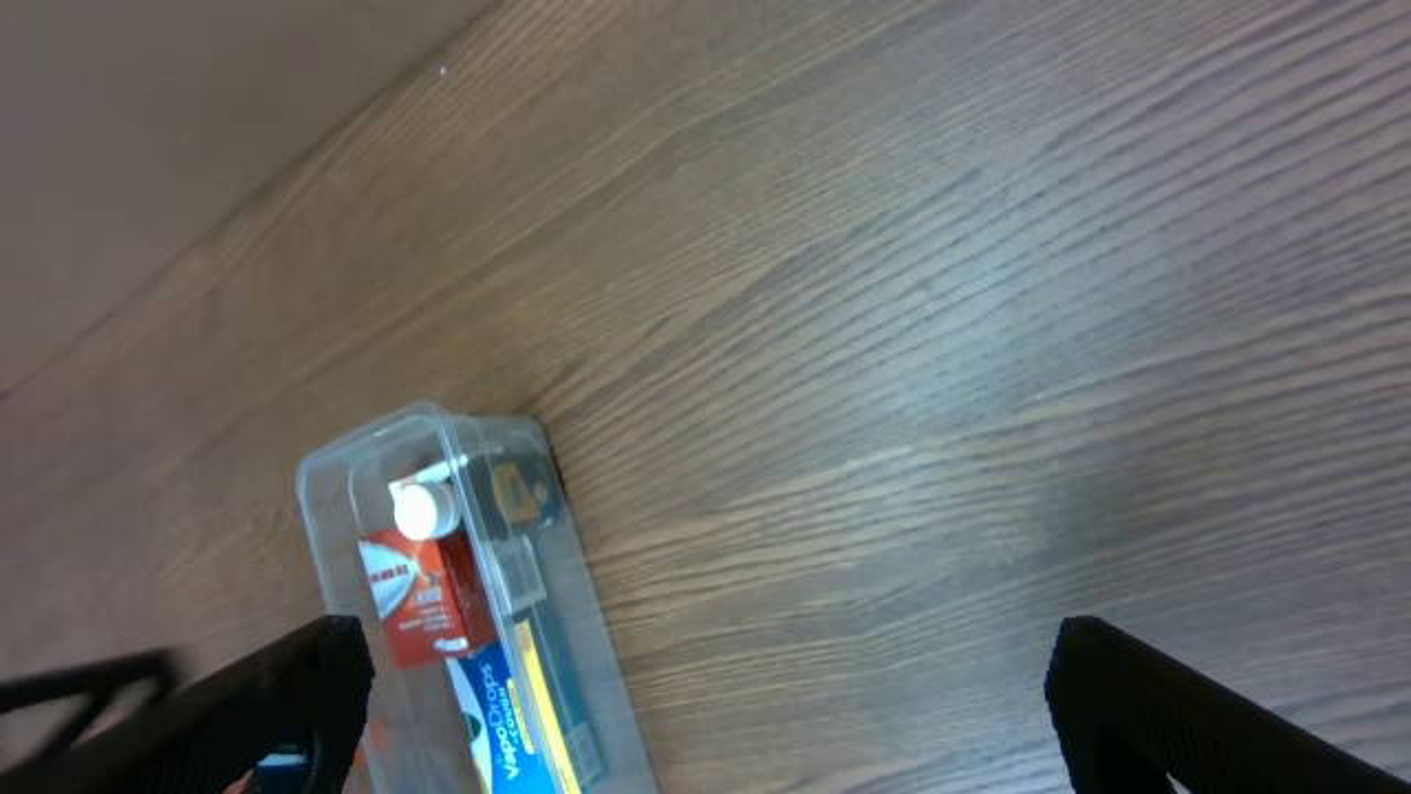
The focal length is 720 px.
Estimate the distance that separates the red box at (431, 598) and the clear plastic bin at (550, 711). 100 mm.
